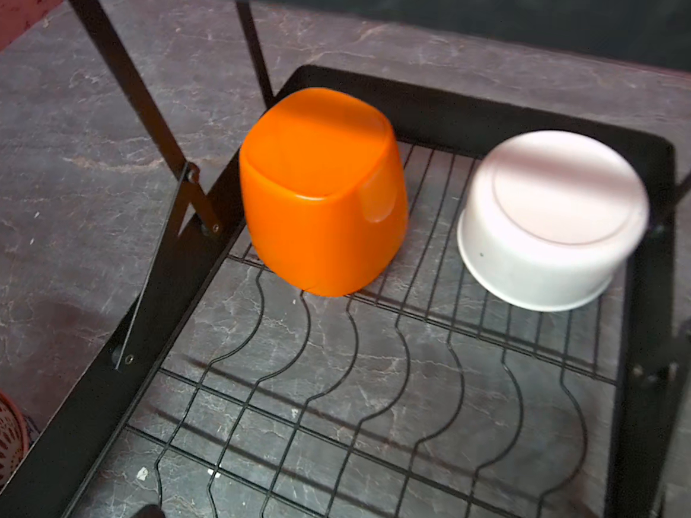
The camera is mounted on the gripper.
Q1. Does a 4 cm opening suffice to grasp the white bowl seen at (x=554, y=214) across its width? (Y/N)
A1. N

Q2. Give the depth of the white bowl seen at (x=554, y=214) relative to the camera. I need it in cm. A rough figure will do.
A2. The range from the camera to the white bowl seen at (x=554, y=214) is 23 cm.

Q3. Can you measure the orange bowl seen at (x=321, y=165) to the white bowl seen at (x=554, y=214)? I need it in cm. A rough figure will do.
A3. The distance separating the orange bowl seen at (x=321, y=165) and the white bowl seen at (x=554, y=214) is roughly 14 cm.

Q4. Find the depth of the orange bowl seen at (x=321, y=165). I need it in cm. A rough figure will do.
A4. Measured from the camera, the orange bowl seen at (x=321, y=165) is 23 cm away.

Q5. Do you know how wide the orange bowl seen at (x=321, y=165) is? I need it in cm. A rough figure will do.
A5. The real width of the orange bowl seen at (x=321, y=165) is roughly 10 cm.

